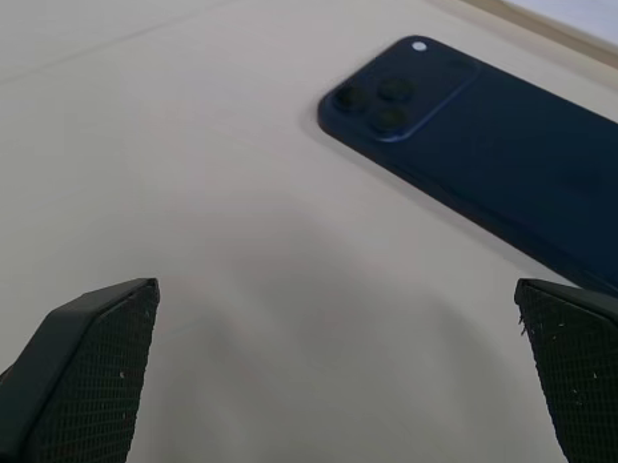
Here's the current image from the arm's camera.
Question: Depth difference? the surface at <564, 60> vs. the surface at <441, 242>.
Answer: ~55mm

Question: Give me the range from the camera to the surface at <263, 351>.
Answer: ~137mm

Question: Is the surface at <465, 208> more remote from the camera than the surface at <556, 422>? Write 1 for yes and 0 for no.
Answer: 1

